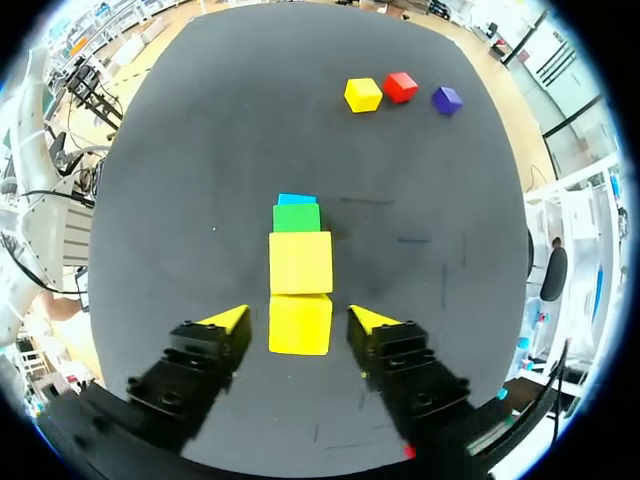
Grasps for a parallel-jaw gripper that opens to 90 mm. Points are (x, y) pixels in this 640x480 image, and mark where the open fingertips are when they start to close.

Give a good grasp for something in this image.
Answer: [[333, 108], [385, 90]]

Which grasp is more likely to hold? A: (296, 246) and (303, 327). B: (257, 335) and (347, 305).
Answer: B

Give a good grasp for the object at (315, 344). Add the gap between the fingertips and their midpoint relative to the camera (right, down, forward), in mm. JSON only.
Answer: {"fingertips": [[258, 286], [341, 288]], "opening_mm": 52, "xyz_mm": [-4, 34, 128]}

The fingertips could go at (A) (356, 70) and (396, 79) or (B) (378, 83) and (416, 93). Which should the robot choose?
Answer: B

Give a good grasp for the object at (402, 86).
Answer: [[373, 82], [421, 96]]

